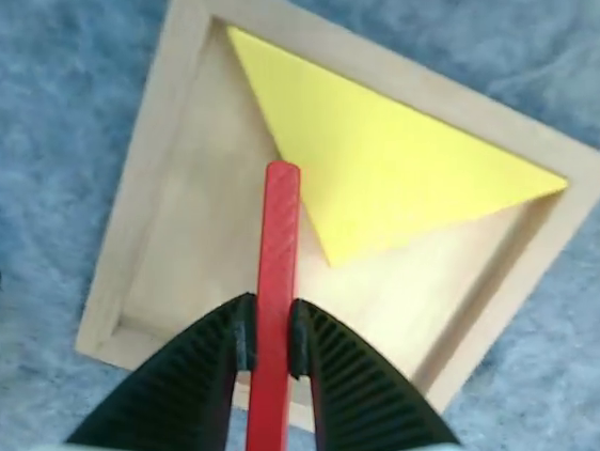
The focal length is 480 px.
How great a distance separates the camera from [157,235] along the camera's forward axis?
14.4cm

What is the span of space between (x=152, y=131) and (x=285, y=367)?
68 mm

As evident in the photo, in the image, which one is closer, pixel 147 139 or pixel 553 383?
pixel 147 139

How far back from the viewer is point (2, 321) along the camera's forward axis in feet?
0.53

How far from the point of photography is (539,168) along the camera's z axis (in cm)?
12.5

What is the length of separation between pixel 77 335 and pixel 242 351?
0.264 feet

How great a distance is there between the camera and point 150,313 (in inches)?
6.15

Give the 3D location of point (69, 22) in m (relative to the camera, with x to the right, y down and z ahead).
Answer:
(-0.058, -0.051, 0.121)

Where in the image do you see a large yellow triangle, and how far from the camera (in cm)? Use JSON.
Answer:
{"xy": [376, 167], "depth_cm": 12.4}

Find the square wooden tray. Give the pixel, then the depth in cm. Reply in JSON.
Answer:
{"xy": [140, 199], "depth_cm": 13.2}

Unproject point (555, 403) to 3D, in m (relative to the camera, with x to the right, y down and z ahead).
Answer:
(0.090, 0.062, 0.170)

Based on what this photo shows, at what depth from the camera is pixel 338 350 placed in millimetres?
104

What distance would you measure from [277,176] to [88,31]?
61 mm

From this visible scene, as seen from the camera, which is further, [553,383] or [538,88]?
[553,383]

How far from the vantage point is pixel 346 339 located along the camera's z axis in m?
0.11

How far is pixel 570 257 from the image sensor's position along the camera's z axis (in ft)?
0.48

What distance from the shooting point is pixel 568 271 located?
149 millimetres

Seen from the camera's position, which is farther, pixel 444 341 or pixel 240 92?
pixel 444 341
